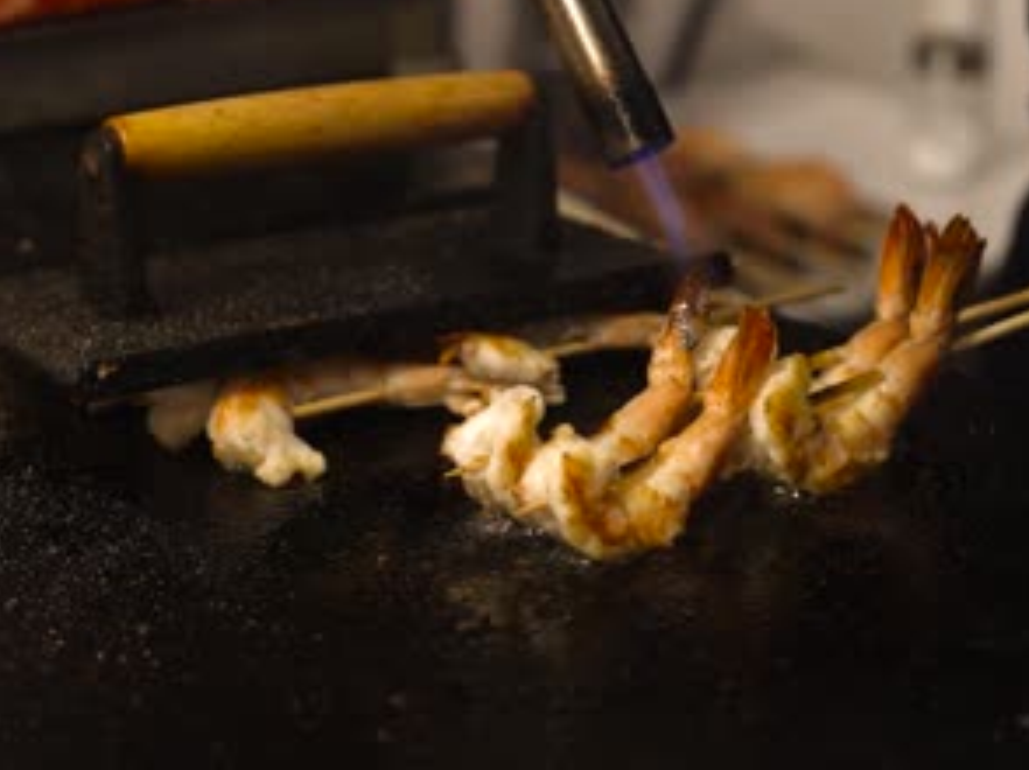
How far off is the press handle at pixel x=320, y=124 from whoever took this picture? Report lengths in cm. 91.4cm
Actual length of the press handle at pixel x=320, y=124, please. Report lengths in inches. 4.3in
